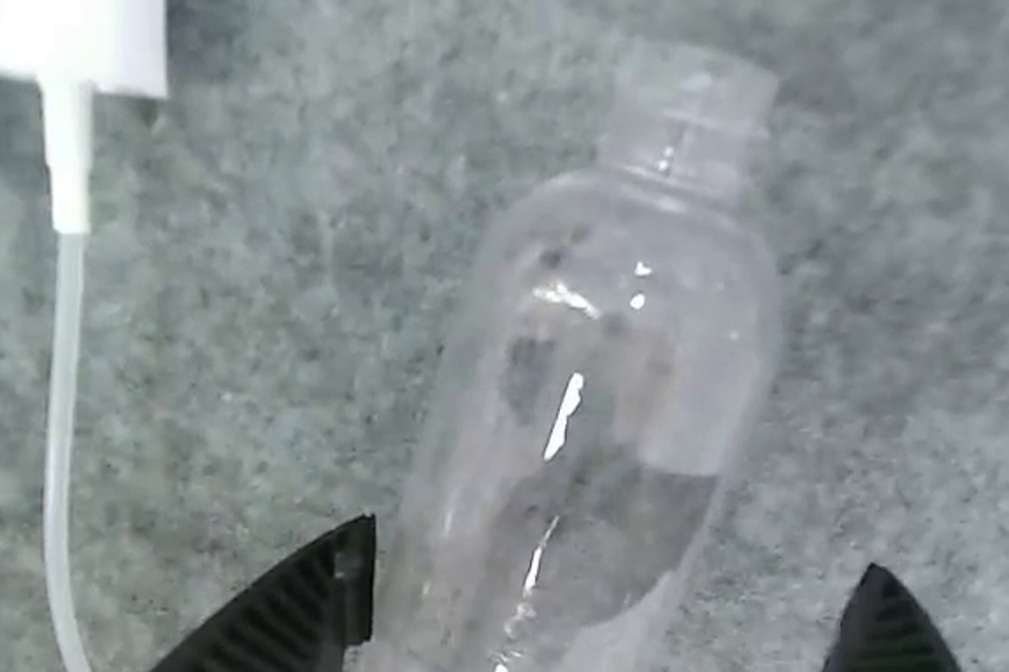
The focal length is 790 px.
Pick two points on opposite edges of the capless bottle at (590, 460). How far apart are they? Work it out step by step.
Actual size ≈ 5.4 cm
Edge pixels: (429, 393), (711, 512)
Size in pixels = √((711 − 429)² + (512 − 393)²) = 306 px
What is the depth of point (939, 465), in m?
0.142
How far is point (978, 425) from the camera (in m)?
0.140
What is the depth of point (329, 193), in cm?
11.8
